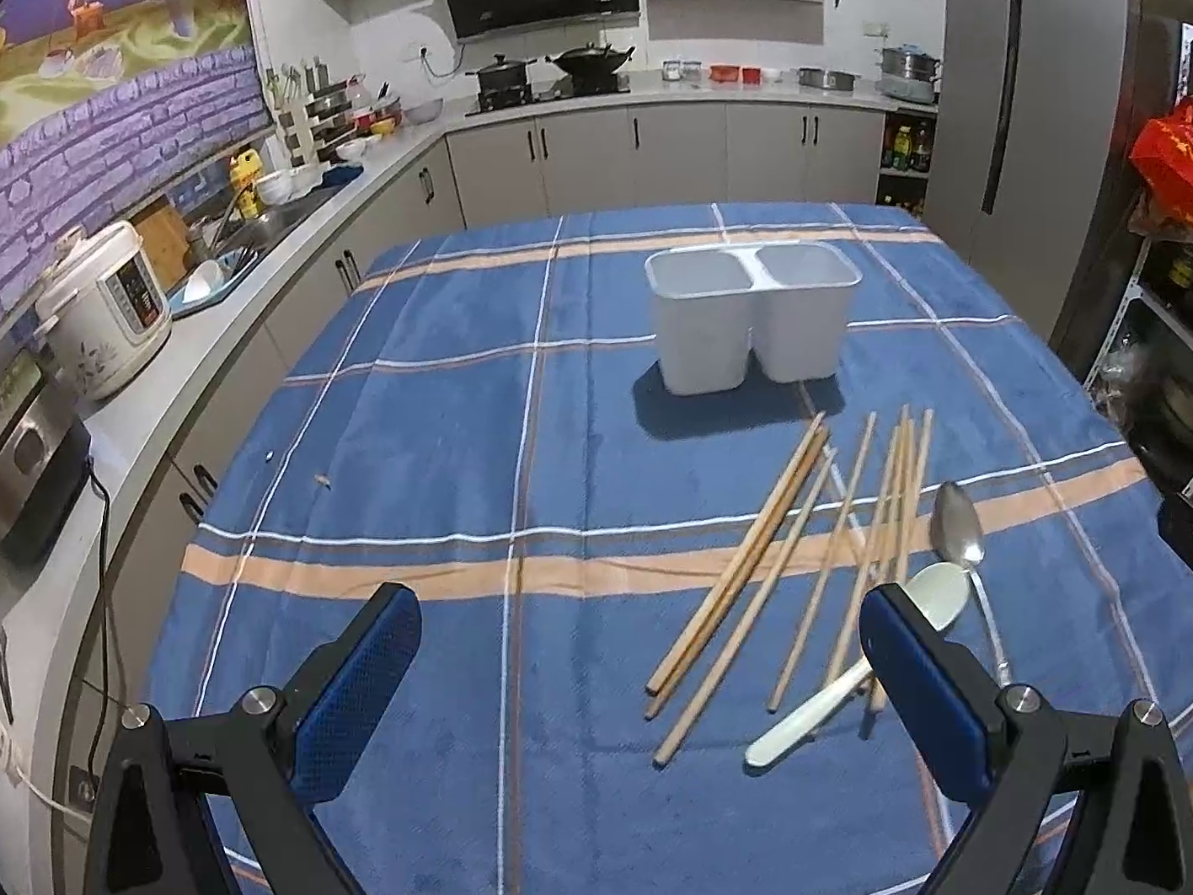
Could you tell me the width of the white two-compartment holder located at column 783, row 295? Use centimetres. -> 10.3 cm
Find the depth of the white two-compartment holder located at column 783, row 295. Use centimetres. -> 34.4 cm
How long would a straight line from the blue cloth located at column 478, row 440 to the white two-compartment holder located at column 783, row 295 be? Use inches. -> 9.7 in
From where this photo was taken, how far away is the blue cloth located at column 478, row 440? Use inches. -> 15.0 in
